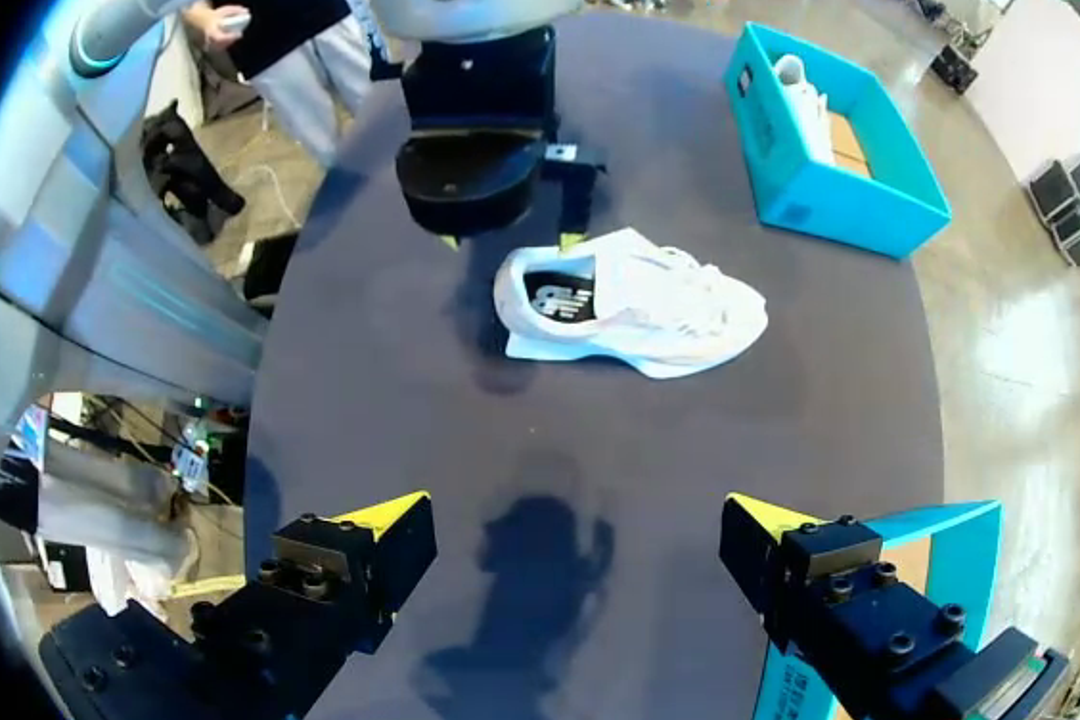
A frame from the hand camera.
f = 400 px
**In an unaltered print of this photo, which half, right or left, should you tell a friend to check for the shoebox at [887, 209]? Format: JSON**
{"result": "right"}

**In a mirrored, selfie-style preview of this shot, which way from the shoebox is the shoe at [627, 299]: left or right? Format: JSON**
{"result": "right"}

